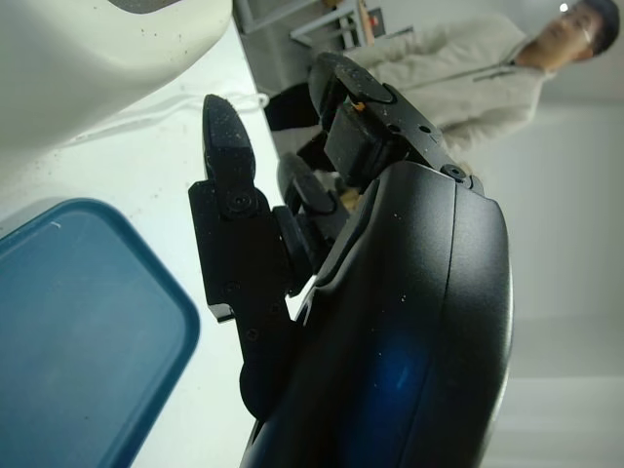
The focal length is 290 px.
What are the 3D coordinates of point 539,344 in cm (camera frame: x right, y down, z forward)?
(268.0, 130.3, 325.5)

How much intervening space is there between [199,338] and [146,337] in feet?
0.16

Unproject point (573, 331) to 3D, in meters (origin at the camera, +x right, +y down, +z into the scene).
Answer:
(2.988, 1.121, 3.148)

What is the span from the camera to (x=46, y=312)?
7.02 inches

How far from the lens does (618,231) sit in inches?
113.92

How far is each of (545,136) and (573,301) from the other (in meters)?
1.81

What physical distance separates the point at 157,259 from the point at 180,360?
91 millimetres

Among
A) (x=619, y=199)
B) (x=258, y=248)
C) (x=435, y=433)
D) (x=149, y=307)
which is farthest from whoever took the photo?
(x=619, y=199)

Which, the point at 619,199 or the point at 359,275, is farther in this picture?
the point at 619,199

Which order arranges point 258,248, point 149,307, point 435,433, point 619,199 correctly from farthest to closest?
1. point 619,199
2. point 149,307
3. point 258,248
4. point 435,433

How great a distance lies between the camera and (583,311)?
3.10 m

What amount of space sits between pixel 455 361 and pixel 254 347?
0.142 ft

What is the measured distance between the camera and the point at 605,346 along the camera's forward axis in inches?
119.71

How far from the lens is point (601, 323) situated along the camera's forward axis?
305.7 centimetres

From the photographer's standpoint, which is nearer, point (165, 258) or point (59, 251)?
point (59, 251)

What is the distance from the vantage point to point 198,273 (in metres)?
0.31

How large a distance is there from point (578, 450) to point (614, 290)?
5.981 feet

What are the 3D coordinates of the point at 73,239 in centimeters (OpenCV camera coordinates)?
(-15.6, 0.7, 19.9)

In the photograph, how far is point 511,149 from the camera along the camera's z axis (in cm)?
310.3

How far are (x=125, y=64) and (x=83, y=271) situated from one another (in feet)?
0.58

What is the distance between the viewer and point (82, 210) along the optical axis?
20.5 centimetres

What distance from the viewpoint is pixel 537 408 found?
127.95 inches
